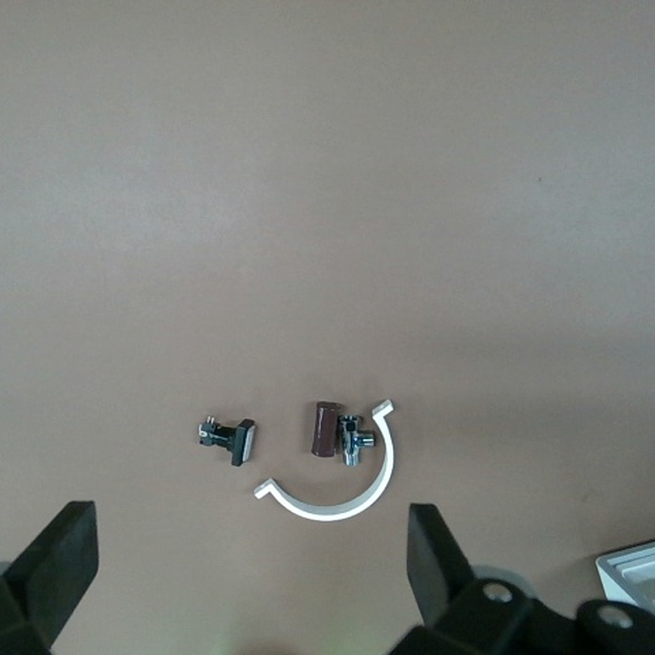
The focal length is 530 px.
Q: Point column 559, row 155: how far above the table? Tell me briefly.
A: It's 0.0 cm up.
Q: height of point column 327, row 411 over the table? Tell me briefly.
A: Its height is 1.7 cm.
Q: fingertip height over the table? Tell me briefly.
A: I'd estimate 47.5 cm.
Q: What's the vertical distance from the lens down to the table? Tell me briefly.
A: It's 62.8 cm up.
